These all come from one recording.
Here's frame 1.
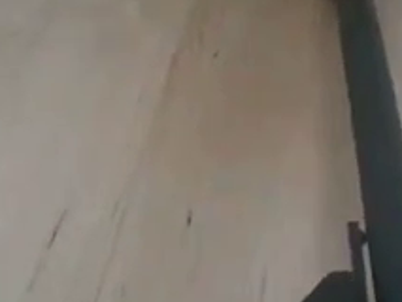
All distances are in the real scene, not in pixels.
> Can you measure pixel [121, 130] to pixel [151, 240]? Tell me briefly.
About 1.1 inches.
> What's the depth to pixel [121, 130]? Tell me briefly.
About 5.3 inches from the camera.
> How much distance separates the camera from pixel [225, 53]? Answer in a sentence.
Its depth is about 5.9 inches.
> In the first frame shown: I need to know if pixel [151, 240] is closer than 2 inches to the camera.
Nope
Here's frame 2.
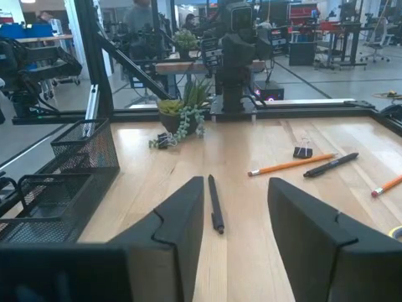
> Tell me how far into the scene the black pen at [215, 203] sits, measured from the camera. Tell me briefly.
About 15.2 inches from the camera.
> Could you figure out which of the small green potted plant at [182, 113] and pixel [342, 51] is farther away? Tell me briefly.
pixel [342, 51]
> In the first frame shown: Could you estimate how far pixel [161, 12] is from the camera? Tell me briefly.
6.2 inches or so.
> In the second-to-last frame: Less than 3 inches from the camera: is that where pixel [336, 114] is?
Nope
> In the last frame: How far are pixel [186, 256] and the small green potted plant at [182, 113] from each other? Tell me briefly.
Around 21.9 inches, point to point.
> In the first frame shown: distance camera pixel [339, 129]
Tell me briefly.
Estimated at 5.5 inches.
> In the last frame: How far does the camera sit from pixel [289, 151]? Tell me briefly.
21.3 inches or so.
